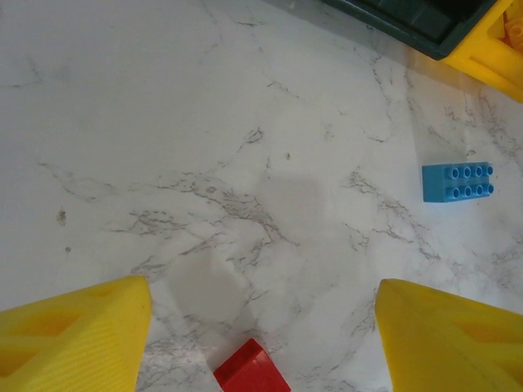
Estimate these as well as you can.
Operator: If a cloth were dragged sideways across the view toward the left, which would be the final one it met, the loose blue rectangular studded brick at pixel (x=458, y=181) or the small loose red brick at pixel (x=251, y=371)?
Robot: The small loose red brick
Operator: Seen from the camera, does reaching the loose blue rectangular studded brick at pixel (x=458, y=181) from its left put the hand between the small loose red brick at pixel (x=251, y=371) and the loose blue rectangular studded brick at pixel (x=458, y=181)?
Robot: Yes
